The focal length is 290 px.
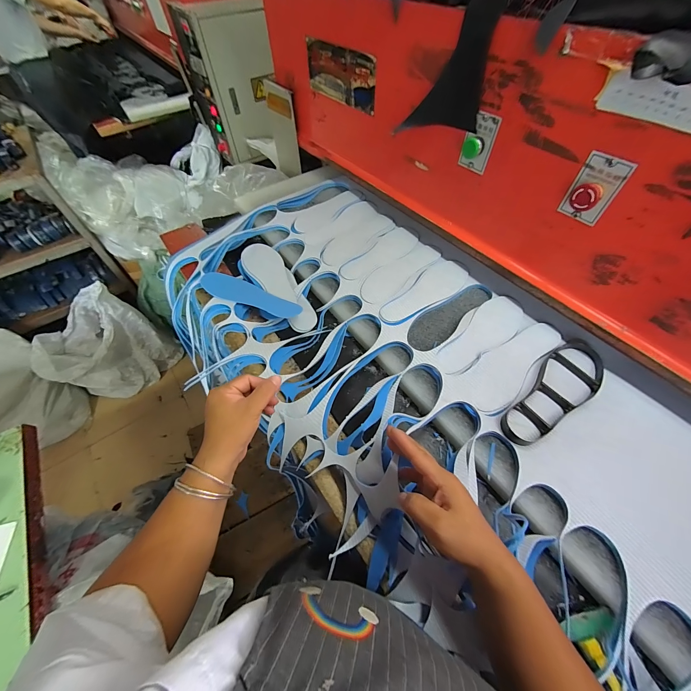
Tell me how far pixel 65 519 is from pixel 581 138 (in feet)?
4.28

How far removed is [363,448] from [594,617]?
0.35 meters

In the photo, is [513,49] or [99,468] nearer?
[513,49]

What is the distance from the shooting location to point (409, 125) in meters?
0.57

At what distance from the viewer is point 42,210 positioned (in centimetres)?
143.2

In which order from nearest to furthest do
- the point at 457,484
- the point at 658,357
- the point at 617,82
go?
the point at 457,484, the point at 617,82, the point at 658,357

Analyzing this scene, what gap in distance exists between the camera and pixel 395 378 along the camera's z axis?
0.54 m

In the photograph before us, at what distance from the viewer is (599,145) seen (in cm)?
39.9

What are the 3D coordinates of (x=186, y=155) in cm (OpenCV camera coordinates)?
(-84.9, -101.3, 155.1)

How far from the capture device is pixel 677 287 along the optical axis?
1.338 ft

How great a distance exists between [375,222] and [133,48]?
7.389ft

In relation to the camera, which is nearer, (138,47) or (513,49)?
(513,49)

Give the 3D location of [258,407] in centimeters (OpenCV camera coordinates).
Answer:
(-10.4, 7.4, 34.8)

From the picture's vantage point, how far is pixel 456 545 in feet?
0.91

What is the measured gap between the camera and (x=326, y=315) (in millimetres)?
678

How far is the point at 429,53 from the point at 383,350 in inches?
21.10

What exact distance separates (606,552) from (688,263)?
40.2 cm

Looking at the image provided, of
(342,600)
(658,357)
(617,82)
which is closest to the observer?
(342,600)

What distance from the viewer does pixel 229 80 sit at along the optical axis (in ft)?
3.72

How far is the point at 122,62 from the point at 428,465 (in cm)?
265.1

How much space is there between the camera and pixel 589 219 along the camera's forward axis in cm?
44.8

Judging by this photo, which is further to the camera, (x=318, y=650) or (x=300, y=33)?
(x=300, y=33)

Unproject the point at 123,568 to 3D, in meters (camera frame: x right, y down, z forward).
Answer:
(-0.213, 0.214, 0.279)
